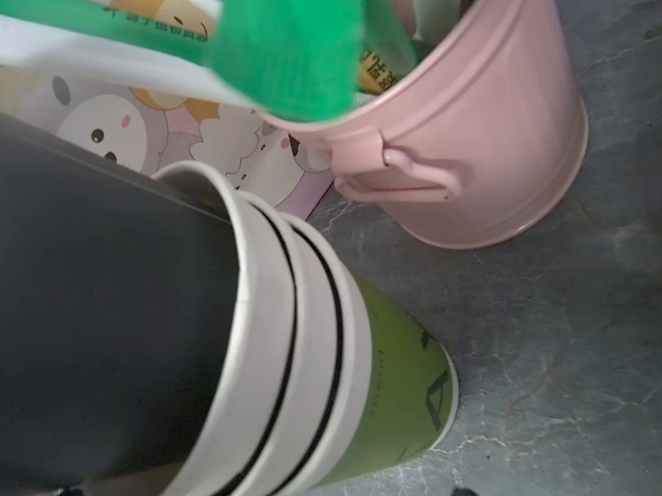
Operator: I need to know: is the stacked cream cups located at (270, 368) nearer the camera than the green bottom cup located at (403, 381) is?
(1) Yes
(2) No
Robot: 1
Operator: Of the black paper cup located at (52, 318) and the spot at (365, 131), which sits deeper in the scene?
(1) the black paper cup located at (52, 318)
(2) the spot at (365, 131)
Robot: 2
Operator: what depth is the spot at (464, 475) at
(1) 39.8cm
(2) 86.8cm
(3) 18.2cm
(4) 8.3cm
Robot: 3
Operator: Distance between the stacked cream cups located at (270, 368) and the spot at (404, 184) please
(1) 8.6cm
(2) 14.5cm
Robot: 1
